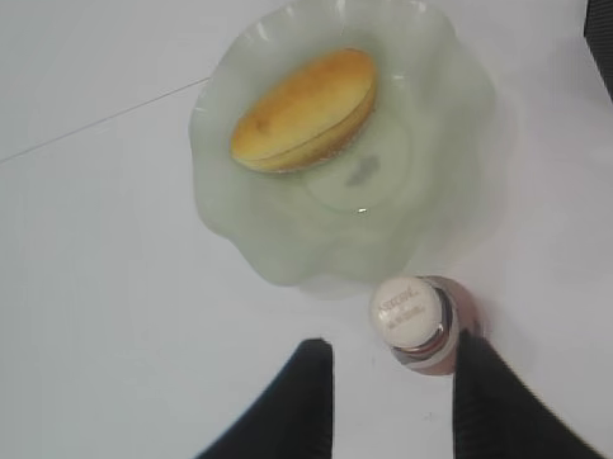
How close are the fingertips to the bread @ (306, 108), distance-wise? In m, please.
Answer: 0.330 meters
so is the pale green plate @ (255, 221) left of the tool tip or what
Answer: yes
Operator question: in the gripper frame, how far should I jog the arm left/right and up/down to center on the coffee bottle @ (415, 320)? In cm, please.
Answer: right: 1.2 centimeters, then down: 6.8 centimeters
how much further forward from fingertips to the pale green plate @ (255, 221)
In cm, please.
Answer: 31.5 centimeters
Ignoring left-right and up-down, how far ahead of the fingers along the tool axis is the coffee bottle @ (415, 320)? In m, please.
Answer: 0.140 meters
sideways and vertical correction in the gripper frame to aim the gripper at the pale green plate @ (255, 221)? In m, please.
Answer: left: 0.095 meters, then down: 0.090 meters
